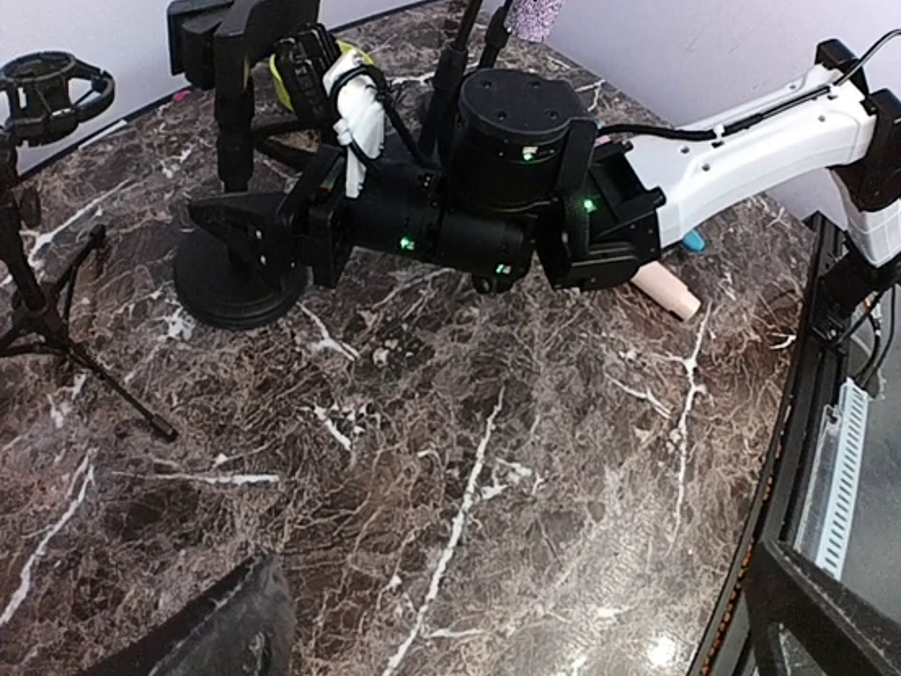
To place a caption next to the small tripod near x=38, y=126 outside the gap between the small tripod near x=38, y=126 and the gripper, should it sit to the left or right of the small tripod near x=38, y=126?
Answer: Left.
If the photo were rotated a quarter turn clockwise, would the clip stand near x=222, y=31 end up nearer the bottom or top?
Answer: Top.
